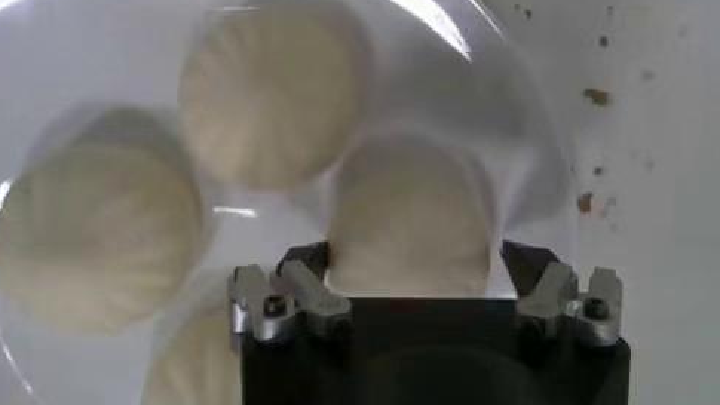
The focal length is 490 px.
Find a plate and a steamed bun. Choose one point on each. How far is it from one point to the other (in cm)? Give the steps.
Plate: pixel (55, 39), depth ≈ 21.5 cm
Steamed bun: pixel (95, 232), depth ≈ 22.9 cm
Offset across the image ≈ 8.9 cm
Depth offset = 22.9 - 21.5 = 1.4 cm
Distance = sqrt(offset across the image^2 + depth offset^2) = sqrt(8.9^2 + 1.4^2) = 9.0 cm
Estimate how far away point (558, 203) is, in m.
0.246
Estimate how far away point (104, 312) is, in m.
0.218
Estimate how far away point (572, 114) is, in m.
0.253
